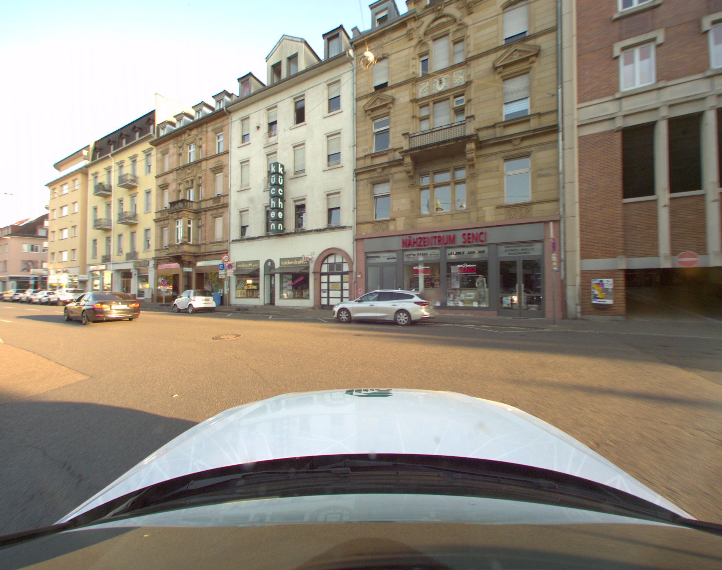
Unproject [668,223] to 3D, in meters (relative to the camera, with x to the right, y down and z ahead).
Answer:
(12.16, -2.38, 11.05)

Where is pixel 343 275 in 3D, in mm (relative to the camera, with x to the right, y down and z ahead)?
(-1144, -599, 18211)

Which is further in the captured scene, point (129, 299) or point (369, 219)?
point (369, 219)

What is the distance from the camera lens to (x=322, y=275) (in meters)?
19.0

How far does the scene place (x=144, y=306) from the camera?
13.0 metres

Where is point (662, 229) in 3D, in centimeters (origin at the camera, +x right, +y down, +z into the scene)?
(1180, -213, 1096)

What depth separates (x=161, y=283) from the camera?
938 inches

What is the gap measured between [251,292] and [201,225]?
7.53 meters

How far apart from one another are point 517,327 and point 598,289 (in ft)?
14.0

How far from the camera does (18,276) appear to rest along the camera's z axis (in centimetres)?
5278

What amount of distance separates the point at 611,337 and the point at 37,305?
1886 inches

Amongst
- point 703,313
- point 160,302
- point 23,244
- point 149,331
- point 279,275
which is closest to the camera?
point 149,331

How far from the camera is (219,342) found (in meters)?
7.98

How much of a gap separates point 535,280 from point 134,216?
1459 inches

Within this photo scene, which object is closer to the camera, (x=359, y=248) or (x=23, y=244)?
(x=359, y=248)

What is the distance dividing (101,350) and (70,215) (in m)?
46.8

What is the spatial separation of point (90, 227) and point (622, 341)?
50.5 metres

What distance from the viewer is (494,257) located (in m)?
13.8

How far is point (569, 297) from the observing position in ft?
40.8

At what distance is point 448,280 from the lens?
58.8ft

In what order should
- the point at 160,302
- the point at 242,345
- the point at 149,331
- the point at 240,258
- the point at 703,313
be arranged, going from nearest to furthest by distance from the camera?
the point at 242,345
the point at 149,331
the point at 703,313
the point at 240,258
the point at 160,302

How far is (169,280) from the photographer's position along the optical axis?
29938mm

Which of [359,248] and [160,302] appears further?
[160,302]
